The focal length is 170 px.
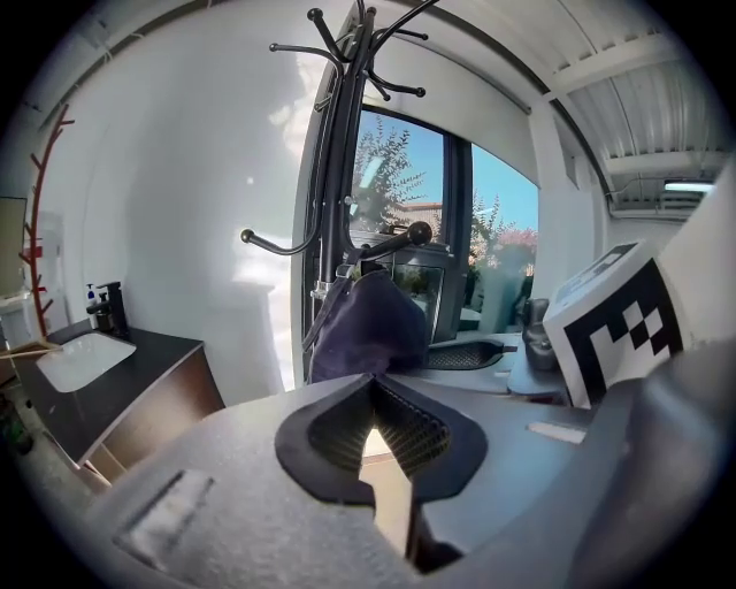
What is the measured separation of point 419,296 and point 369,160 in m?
0.76

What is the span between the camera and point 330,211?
0.677 ft

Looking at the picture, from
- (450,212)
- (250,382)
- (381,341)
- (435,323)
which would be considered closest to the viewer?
(381,341)

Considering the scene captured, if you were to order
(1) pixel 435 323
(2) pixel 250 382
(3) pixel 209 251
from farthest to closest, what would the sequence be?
(1) pixel 435 323
(2) pixel 250 382
(3) pixel 209 251

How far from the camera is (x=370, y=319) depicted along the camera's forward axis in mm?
132

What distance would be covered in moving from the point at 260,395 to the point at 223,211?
1.909ft

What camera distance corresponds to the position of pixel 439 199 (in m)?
0.82

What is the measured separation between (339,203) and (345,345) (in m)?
0.17

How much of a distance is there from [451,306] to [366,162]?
0.85 meters

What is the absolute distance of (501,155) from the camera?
0.74 meters

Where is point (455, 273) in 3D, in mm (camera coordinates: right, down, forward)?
(454, -104, 861)

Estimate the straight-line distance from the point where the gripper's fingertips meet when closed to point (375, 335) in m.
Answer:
0.03

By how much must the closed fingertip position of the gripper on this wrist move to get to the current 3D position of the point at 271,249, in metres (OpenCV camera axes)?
(-0.147, -0.115, 0.113)

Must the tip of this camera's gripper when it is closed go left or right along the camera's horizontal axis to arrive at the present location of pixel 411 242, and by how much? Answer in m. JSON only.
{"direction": "right", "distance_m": 0.026}

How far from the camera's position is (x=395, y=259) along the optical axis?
801 mm

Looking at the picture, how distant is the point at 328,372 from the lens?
0.459ft

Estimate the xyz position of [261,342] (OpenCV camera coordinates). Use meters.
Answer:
(-0.320, 0.146, 0.453)

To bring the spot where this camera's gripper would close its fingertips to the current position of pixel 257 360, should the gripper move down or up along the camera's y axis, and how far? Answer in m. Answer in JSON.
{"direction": "down", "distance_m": 0.156}

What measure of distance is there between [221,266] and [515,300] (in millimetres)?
1757

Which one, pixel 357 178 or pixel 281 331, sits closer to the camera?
pixel 281 331

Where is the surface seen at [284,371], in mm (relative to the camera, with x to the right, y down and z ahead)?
(-268, 246, 486)

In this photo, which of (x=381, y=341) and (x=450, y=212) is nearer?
(x=381, y=341)

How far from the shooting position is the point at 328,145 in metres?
0.19

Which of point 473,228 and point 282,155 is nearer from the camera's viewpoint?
point 282,155

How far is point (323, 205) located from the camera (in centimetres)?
21.2

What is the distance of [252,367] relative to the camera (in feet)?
1.50

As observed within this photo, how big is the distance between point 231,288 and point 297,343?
0.25m
